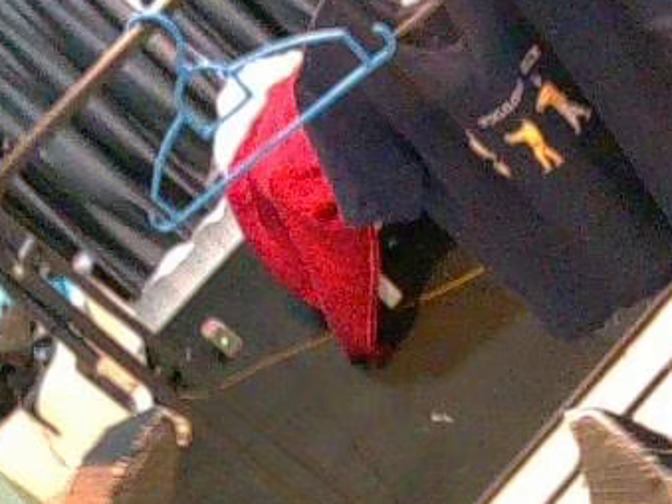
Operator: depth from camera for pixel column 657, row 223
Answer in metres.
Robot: 0.795
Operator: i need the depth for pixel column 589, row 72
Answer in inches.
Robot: 27.9
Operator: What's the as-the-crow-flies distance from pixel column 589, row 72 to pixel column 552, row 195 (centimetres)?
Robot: 12.6
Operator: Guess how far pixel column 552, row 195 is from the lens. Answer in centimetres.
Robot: 78.1
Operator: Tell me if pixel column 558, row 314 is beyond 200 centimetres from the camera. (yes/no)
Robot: No
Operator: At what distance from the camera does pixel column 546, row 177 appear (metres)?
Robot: 0.774
